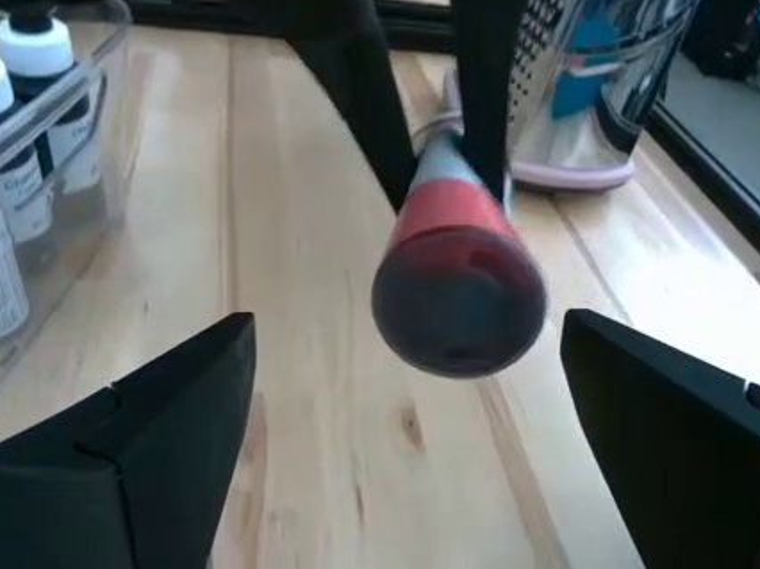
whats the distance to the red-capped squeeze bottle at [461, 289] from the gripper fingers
1.3 cm.
